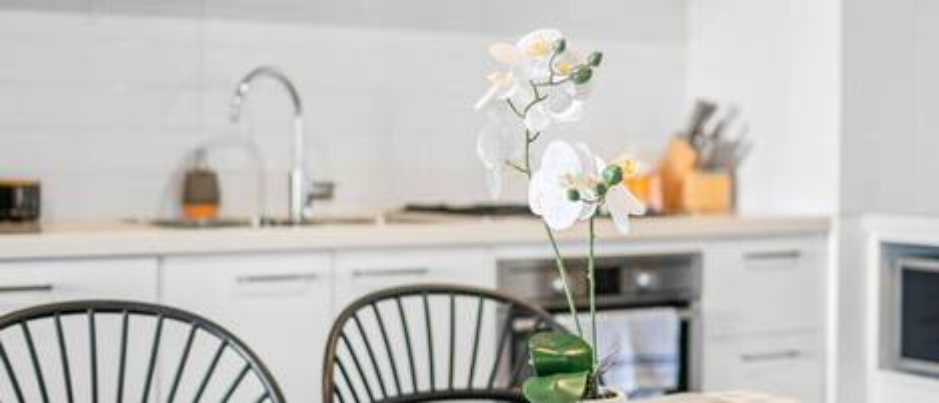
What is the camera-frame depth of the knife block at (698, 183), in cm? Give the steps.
Opposite edges: (680, 135), (680, 213)
Real size parallel to the image plane: about 25.3 cm
Size in the image = 213 - 135 = 78 px
Focal length: about 1170 px
Depth = focal length * real size / size in the image = 1170 * 25.3 / 78 = 379.5 cm
